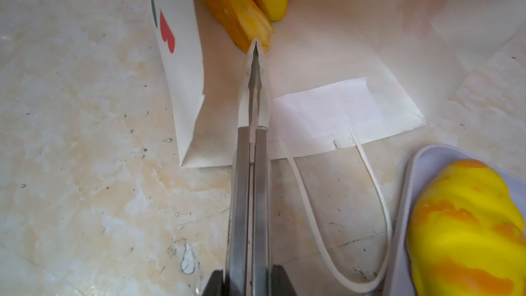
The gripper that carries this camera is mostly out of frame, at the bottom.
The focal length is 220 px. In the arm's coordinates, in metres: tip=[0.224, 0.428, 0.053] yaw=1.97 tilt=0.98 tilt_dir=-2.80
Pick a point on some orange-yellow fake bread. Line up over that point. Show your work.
Orange-yellow fake bread: pixel (238, 16)
Going straight down, the gripper lands at: (241, 284)
Gap right in the image ≈ -0.003 m
Gap up in the image ≈ 0.180 m
Image right, in the arm's axes = (cos(yaw), sin(yaw)) = (cos(1.97), sin(1.97)) = (-0.389, 0.921)
Image up, in the arm's axes = (-sin(yaw), cos(yaw)) = (-0.921, -0.389)
Move = gap right × image right + gap up × image up = -0.003 × (-0.389, 0.921) + 0.180 × (-0.921, -0.389) = (-0.165, -0.073) m
Goal = tip + move = (0.224, 0.428) + (-0.165, -0.073) = (0.059, 0.355) m
Length of the move = √((-0.165)² + (-0.073)²) = 0.180 m
Lined up already (within 0.02 m)? 0.180 ≥ 0.02, so no
